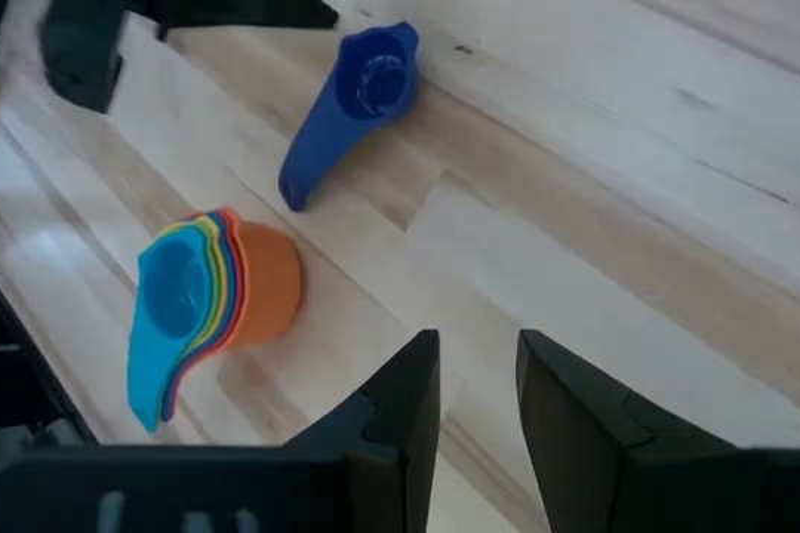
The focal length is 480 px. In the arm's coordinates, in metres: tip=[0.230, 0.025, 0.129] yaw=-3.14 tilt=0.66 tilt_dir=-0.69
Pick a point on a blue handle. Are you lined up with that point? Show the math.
Blue handle: pixel (366, 95)
Spot straight below the gripper: (606, 321)
Gap right in the picture ~ -0.131 m
Gap up in the picture ~ 0.129 m
Picture right, in the arm's axes = (cos(yaw), sin(yaw)) = (cos(-3.14), sin(-3.14)) = (-1.000, -0.002)
Picture up, in the arm's axes = (-sin(yaw), cos(yaw)) = (0.002, -1.000)
Move = gap right * picture right + gap up * picture up = -0.131 * (-1.000, -0.002) + 0.129 * (0.002, -1.000) = (0.131, -0.129) m
Target = tip + move = (0.230, 0.025) + (0.131, -0.129) = (0.361, -0.104) m
Distance to move = sqrt(0.131**2 + (-0.129)**2) = 0.184 m
Lined up (within 0.02 m)? 0.184 >= 0.02, so no
